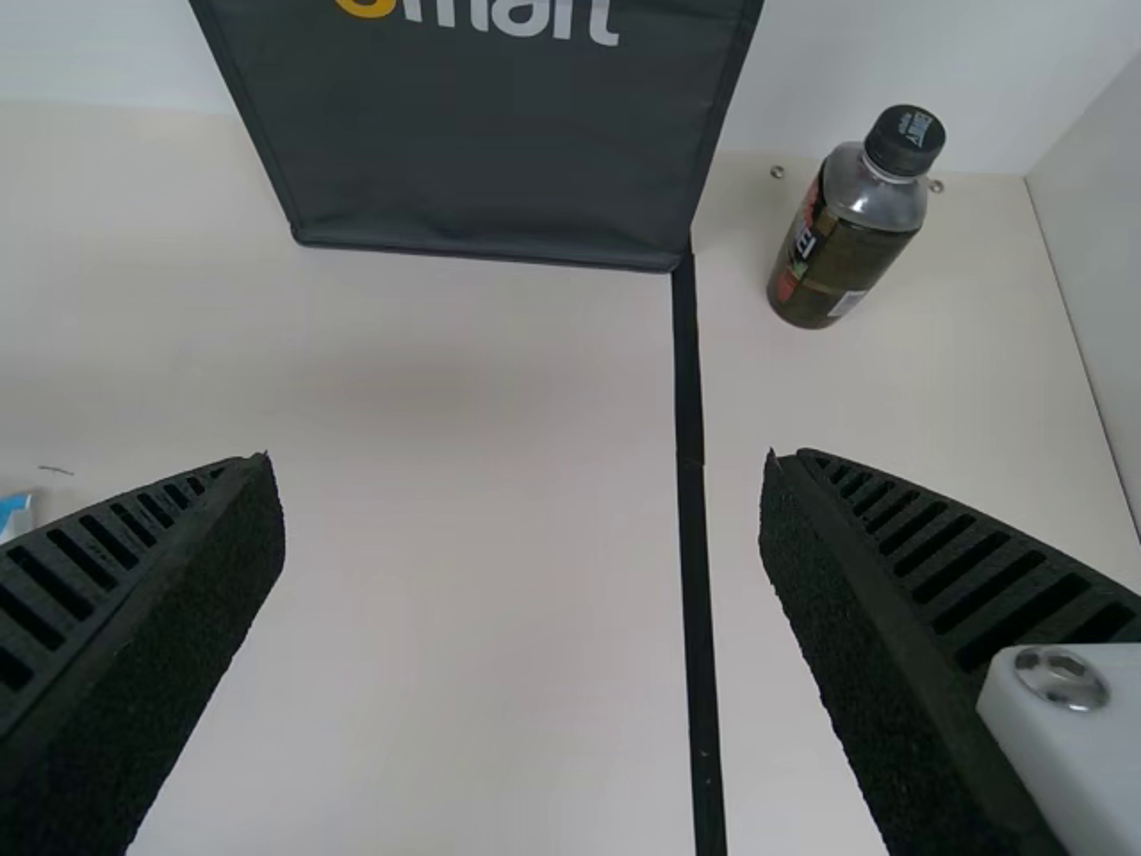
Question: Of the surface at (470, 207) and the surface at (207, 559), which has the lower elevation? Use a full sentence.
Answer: The one that's lower is the surface at (470, 207).

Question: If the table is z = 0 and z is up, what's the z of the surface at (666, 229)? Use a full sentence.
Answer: Relative to the table, the height of the surface at (666, 229) is 3.9 cm.

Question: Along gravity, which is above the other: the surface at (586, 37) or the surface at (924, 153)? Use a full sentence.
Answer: Of the surface at (586, 37) and the surface at (924, 153), the surface at (586, 37) is higher.

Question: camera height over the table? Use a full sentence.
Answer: The camera is 43.2 cm above the table.

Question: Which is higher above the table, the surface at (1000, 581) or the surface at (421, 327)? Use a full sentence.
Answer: Of the surface at (1000, 581) and the surface at (421, 327), the surface at (1000, 581) is higher.

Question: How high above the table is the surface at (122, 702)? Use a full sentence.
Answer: The surface at (122, 702) is 35.3 cm above the table.

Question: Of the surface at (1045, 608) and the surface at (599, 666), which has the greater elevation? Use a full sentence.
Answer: The one that's higher is the surface at (1045, 608).

